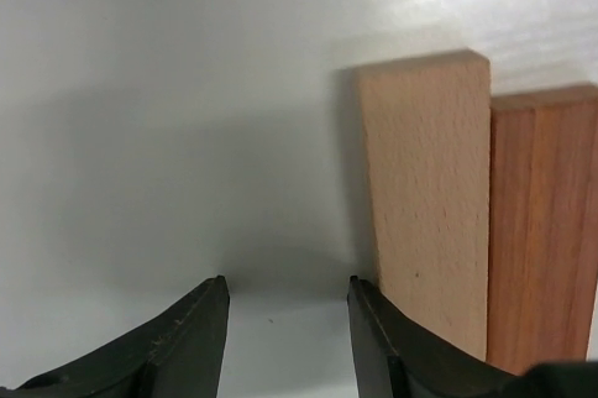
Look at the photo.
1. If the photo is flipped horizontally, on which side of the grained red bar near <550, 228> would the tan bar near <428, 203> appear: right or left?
right
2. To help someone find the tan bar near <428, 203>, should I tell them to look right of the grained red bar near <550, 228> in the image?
no
